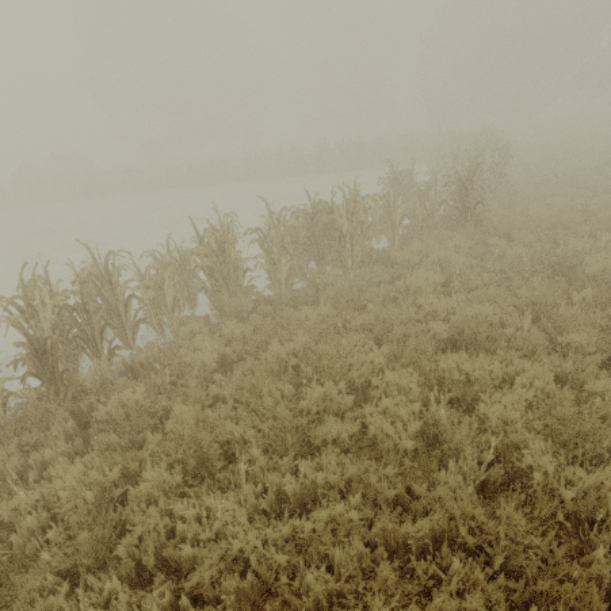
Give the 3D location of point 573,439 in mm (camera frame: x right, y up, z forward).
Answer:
(2482, -1258, 3983)

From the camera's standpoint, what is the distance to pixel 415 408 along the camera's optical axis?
14.6ft

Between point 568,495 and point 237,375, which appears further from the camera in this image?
point 237,375

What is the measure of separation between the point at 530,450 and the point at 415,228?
28.3 ft

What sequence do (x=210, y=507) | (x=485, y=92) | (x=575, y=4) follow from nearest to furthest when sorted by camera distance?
1. (x=210, y=507)
2. (x=575, y=4)
3. (x=485, y=92)

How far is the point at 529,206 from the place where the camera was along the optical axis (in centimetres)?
1284

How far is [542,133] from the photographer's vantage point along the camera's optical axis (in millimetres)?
30278

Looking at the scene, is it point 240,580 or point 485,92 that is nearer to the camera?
point 240,580

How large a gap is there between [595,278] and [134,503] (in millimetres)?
7255

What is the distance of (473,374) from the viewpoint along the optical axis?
5133 mm

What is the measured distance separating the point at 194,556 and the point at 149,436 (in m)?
1.44

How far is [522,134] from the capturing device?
3281 cm

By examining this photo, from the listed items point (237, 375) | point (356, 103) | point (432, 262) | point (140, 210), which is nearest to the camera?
point (237, 375)

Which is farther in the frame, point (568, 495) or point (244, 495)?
point (244, 495)

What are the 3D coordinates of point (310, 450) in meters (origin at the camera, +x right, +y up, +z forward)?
(0.06, -1.66, 4.78)

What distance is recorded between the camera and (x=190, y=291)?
9.15 m

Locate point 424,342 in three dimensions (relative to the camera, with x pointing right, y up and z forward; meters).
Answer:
(1.65, -0.53, 6.03)

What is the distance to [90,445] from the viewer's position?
16.9ft
